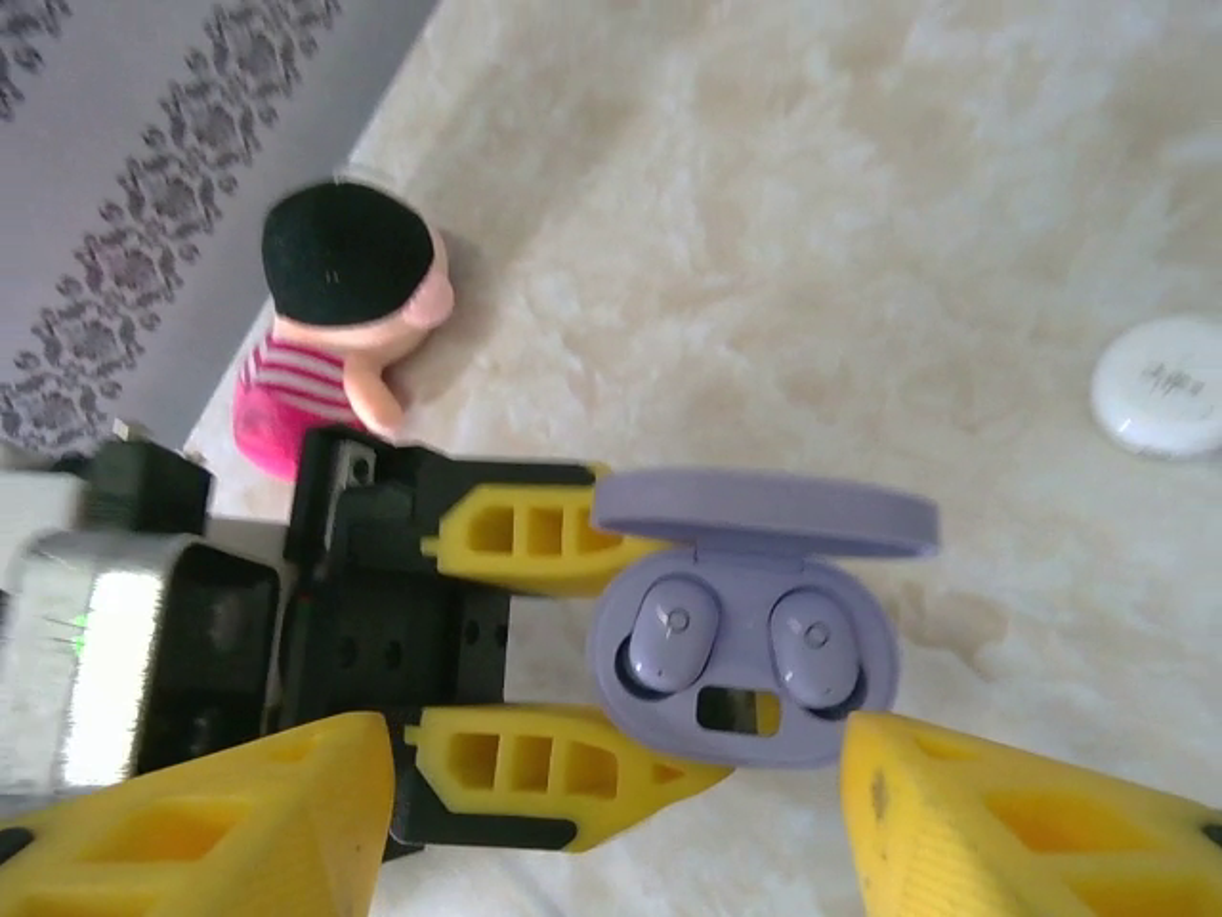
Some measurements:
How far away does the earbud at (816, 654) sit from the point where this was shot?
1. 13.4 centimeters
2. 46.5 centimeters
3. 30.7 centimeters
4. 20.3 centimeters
1. 13.4 centimeters
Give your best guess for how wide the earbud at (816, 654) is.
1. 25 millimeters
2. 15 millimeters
2. 15 millimeters
